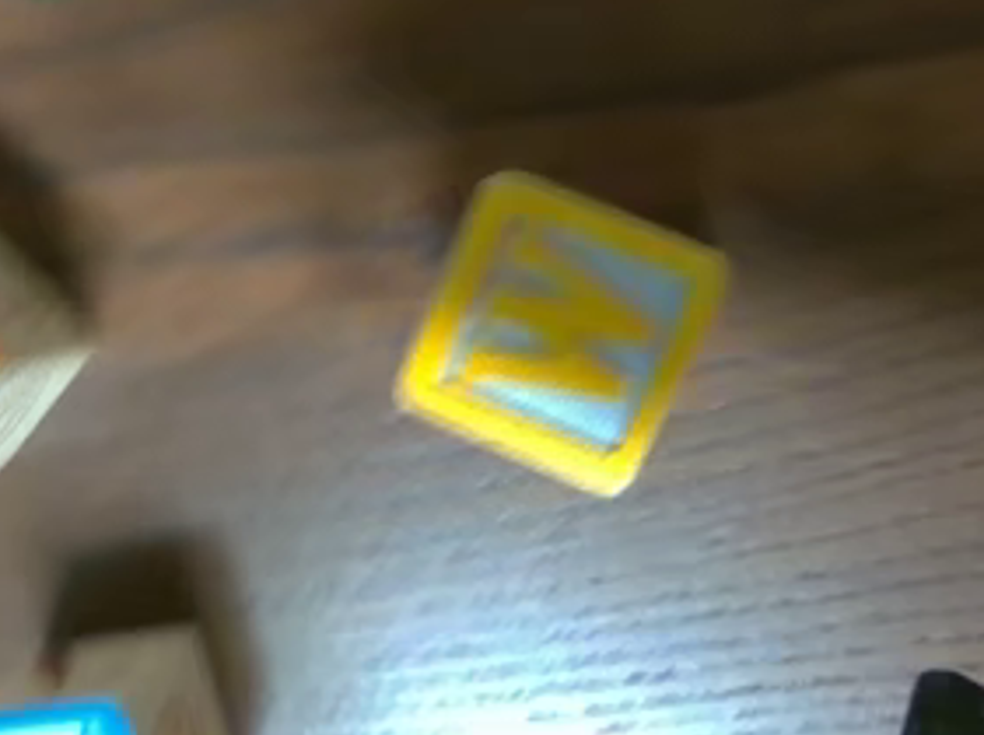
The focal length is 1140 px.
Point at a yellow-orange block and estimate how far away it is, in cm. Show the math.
Location: (576, 309)
Edge pixels: (508, 457), (614, 210)
Size in pixels = √((614 − 508)² + (457 − 210)²) = 269 px
True size ≈ 3.1 cm
Distance from the camera = focal length × true size / size in pixels = 1140 × 3.1 / 269 = 13.1 cm
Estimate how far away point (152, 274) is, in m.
0.177
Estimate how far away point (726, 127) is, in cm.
15.3
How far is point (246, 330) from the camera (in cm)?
17.4
